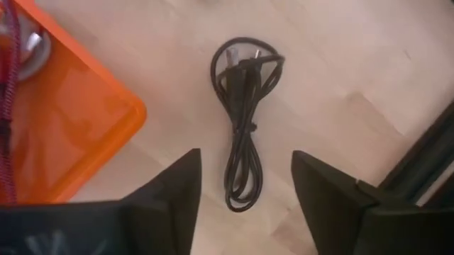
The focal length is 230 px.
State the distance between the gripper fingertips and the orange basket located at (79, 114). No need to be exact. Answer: around 0.12 metres
